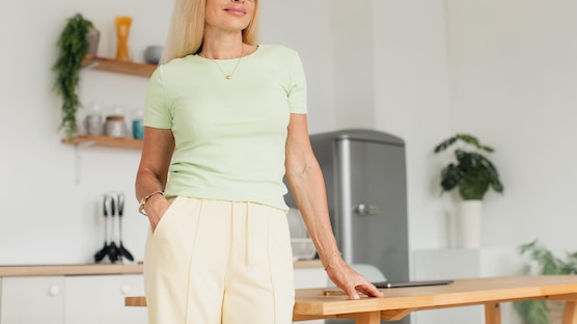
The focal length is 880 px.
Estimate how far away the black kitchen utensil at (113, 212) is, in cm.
410.7
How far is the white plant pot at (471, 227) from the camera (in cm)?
534.8
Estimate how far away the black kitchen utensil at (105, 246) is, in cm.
411.7
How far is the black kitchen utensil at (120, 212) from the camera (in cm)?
414.1
